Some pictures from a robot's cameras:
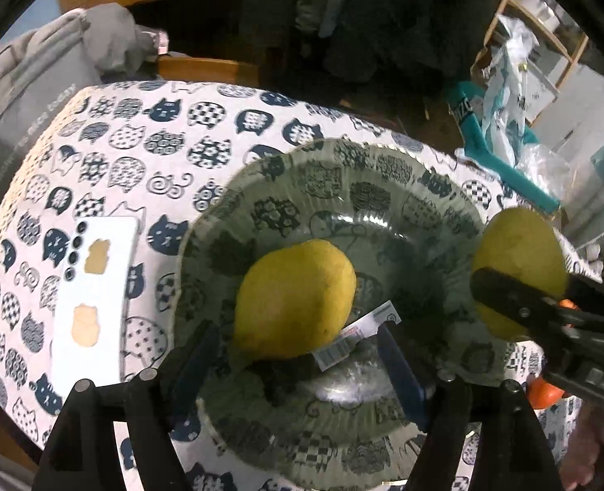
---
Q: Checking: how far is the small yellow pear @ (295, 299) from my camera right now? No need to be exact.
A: roughly 120 mm
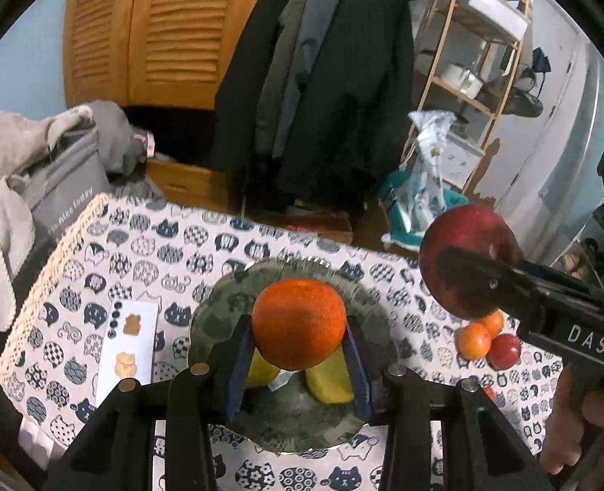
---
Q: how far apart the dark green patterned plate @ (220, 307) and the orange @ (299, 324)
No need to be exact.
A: roughly 258 mm
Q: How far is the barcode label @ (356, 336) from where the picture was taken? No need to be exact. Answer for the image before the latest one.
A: roughly 177 mm
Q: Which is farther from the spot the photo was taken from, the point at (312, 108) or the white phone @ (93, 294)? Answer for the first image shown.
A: the point at (312, 108)
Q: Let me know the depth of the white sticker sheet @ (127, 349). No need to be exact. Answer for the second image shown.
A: roughly 238 mm
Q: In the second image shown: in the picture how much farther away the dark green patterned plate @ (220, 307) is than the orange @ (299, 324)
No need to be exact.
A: roughly 227 mm
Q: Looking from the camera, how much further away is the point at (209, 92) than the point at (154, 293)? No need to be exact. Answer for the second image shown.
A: roughly 244 mm
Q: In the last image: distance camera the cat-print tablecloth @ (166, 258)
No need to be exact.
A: roughly 342 mm
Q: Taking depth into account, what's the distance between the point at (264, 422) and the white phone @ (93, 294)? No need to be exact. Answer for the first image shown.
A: roughly 162 mm
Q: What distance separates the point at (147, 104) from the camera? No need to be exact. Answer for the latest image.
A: roughly 576 mm
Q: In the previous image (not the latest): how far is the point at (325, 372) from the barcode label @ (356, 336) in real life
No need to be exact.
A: roughly 36 mm
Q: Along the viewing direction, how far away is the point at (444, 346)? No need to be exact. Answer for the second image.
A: roughly 344 mm
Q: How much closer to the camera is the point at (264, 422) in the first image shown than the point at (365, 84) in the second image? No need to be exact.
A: 299 mm
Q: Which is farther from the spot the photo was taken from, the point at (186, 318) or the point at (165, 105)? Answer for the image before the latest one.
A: the point at (165, 105)
